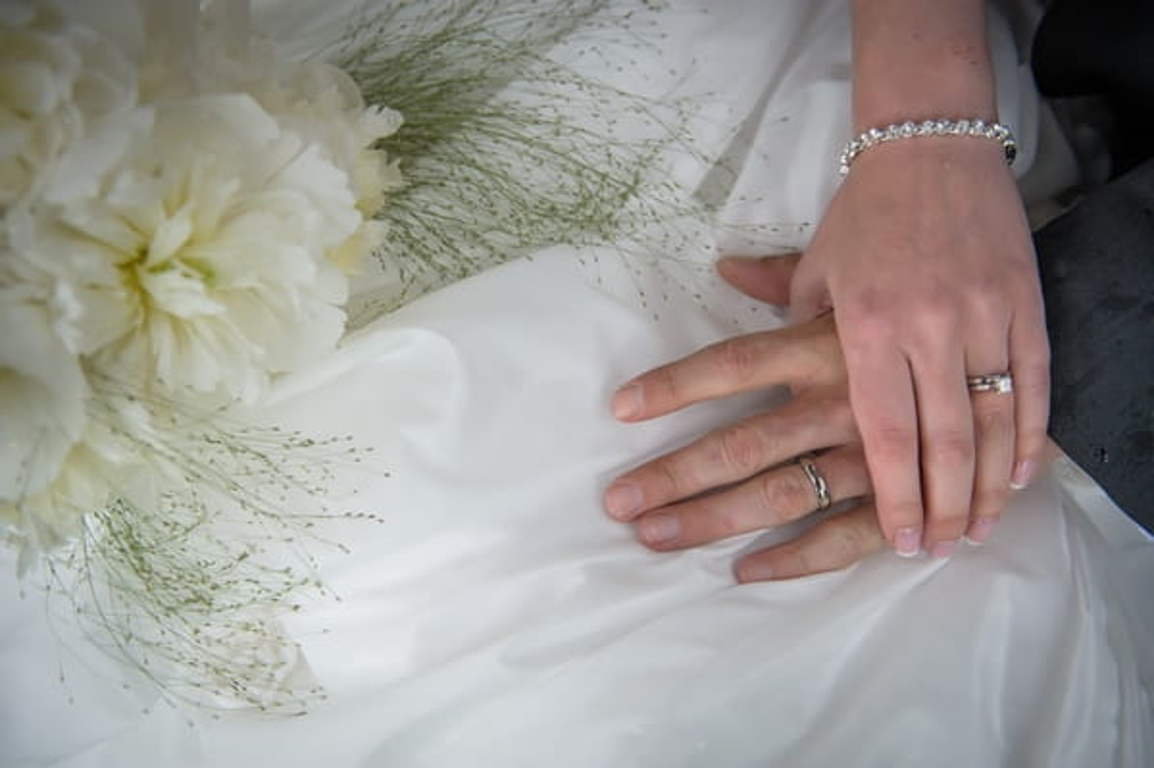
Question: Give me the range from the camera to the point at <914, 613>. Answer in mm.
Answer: 558 mm.

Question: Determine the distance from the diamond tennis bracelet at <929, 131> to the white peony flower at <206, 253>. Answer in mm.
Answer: 344 mm.

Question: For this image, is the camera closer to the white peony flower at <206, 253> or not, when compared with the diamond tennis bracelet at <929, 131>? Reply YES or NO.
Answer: YES.

